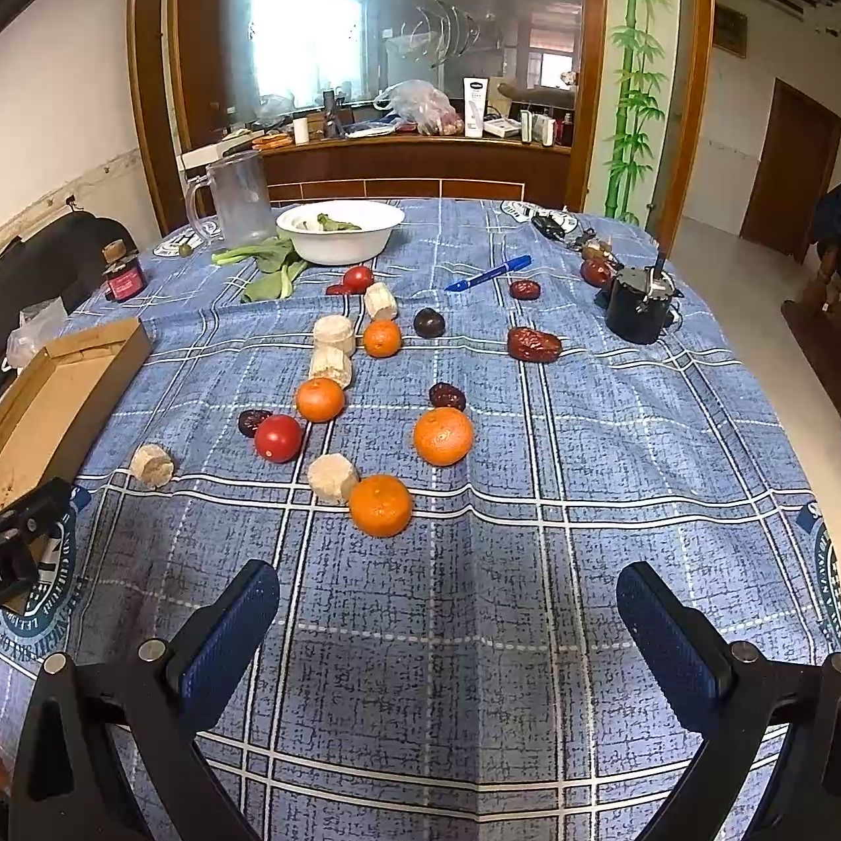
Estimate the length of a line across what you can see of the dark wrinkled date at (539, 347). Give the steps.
Real size ≈ 4.4 cm
Opposite edges: (507, 339), (560, 353)
Apparent size = √((560 - 507)² + (353 - 339)²) = 55 px
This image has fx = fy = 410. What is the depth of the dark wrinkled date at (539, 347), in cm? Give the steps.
Depth = focal length · real size / apparent size = 410 · 4.4 / 55 = 32.8 cm
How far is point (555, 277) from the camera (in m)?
0.413
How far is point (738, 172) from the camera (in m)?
2.629
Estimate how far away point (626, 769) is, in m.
0.130
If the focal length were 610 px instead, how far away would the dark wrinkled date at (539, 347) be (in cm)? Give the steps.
Depth = focal length · real size / apparent size = 610 · 4.4 / 55 = 48.8 cm
